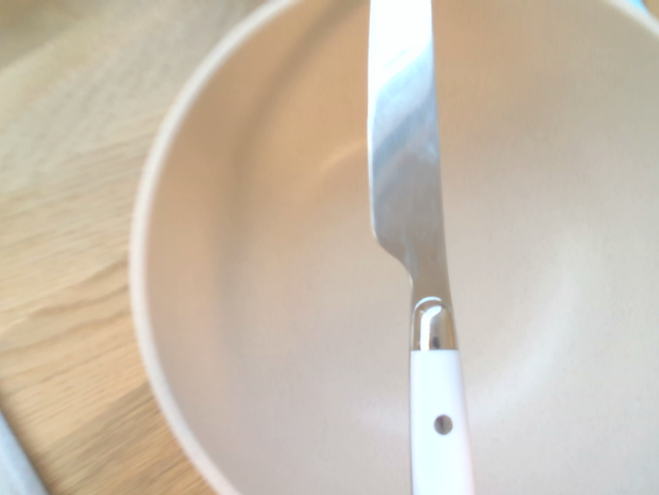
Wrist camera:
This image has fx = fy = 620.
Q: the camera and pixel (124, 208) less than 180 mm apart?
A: nope
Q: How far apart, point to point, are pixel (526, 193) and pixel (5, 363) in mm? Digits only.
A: 239
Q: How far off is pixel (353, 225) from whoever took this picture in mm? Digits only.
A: 276
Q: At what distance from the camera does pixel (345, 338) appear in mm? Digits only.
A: 266
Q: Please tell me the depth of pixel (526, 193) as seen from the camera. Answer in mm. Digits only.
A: 278
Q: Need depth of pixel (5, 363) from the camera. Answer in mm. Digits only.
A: 272
